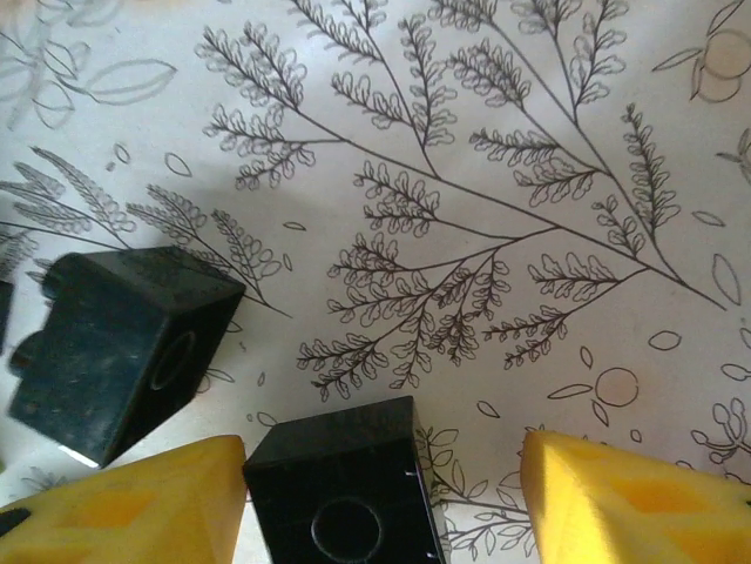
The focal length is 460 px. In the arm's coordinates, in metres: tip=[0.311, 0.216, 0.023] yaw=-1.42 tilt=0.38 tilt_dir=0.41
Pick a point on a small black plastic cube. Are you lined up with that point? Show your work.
Small black plastic cube: at (335, 481)
Going straight down, the gripper lands at: (384, 456)
Gap right in the picture ≈ -0.008 m
Gap up in the picture ≈ 0.001 m
Picture right, in the arm's axes = (cos(yaw), sin(yaw)) = (cos(-1.42), sin(-1.42)) = (0.150, -0.989)
Picture up, in the arm's axes = (-sin(yaw), cos(yaw)) = (0.989, 0.150)
Move = gap right · picture right + gap up · picture up = -0.008 · (0.150, -0.989) + 0.001 · (0.989, 0.150) = (0.000, 0.008) m
New position = tip + move = (0.311, 0.216) + (0.000, 0.008) = (0.311, 0.224) m
Distance to move = √(0.000² + 0.008²) = 0.008 m
Lined up (within 0.02 m)? 0.008 < 0.02, so yes
